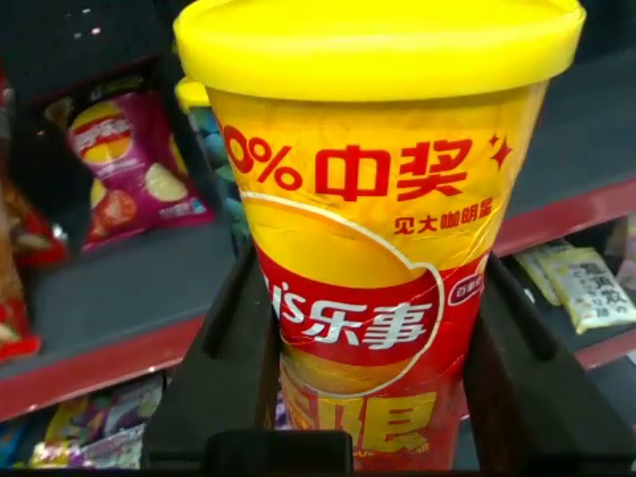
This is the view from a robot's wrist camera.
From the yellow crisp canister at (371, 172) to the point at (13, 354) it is 517 millimetres.
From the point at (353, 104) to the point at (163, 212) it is 534 millimetres.
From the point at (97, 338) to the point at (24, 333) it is 80 millimetres.
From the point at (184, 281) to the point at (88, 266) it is 151 millimetres.
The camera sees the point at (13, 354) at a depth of 447 millimetres.
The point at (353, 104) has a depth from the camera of 55 millimetres.
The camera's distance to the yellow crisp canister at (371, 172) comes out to 61 millimetres.
